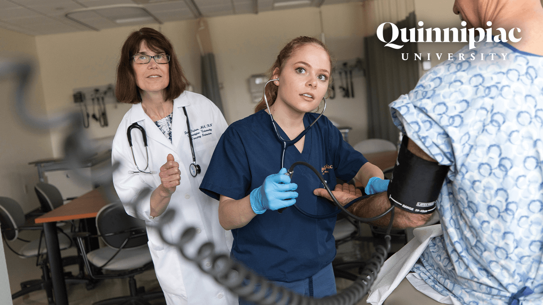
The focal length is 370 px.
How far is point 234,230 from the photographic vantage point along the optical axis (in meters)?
1.15

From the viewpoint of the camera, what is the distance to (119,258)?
207 centimetres

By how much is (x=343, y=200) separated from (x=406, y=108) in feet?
1.29

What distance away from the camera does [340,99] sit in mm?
5645

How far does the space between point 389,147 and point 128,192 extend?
104 inches

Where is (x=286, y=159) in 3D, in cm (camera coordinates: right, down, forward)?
(4, 2, 110)

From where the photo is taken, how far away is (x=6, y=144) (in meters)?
4.00

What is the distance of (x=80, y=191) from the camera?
4.84m

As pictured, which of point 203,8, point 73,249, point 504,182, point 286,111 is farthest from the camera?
point 203,8

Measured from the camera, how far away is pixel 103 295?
2.47 m

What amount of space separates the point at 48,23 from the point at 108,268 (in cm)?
422

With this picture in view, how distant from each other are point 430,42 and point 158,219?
148 inches

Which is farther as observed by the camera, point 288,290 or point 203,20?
point 203,20

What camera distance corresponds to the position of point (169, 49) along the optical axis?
144 cm

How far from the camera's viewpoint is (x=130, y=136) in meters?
1.35

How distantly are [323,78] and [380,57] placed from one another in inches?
162

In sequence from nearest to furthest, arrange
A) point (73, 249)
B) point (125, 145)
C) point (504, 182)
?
point (504, 182)
point (125, 145)
point (73, 249)

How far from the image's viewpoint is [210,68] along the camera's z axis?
533 cm

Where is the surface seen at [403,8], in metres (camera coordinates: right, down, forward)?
(1.55, -1.70, 4.32)

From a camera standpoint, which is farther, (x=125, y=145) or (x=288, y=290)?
(x=125, y=145)

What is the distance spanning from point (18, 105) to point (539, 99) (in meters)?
1.27

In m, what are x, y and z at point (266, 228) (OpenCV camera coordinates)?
(-0.01, 0.22, 1.05)

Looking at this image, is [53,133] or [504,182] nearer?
[504,182]
